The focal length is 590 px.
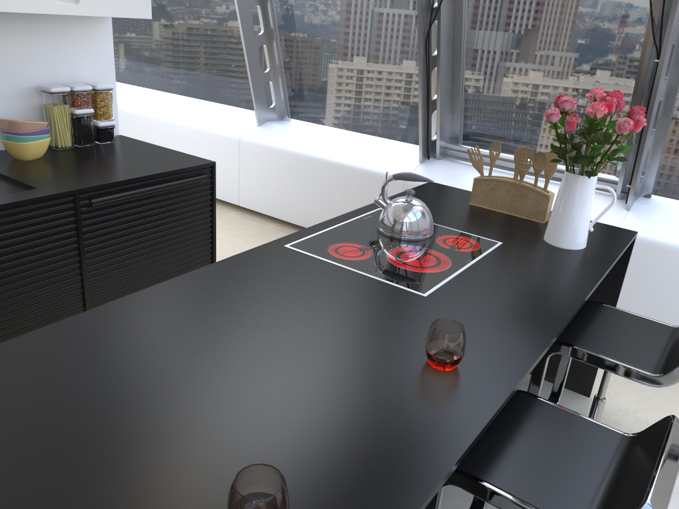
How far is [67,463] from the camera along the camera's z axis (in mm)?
1041

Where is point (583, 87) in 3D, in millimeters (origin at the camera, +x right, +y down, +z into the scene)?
(1442, -987, 3481)

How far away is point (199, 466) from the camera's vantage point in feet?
3.47

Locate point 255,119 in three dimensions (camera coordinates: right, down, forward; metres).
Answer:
(-0.71, -1.15, 5.00)

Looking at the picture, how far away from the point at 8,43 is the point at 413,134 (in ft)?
8.68

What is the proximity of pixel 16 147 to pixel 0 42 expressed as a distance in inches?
21.3

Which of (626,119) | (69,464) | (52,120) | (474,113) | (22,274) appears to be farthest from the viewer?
(474,113)

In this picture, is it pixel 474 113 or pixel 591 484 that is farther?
pixel 474 113

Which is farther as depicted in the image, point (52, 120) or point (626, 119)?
point (52, 120)

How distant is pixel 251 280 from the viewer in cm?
179

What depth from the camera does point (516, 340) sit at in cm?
157

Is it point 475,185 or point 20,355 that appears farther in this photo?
point 475,185

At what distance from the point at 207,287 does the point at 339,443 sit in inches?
29.4

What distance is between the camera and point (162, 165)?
2.94 meters

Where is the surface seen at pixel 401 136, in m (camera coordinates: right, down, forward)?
(0.47, -0.89, 4.45)

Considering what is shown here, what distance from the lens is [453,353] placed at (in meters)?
1.38

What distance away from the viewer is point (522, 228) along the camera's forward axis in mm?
2449

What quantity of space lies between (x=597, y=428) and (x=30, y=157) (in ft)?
8.75

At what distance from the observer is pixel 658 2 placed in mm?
2852

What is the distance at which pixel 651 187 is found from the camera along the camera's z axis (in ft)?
11.6

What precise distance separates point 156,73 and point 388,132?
270 centimetres

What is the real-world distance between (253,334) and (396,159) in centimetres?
289

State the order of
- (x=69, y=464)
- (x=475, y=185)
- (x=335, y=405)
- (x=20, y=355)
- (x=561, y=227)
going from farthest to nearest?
(x=475, y=185)
(x=561, y=227)
(x=20, y=355)
(x=335, y=405)
(x=69, y=464)
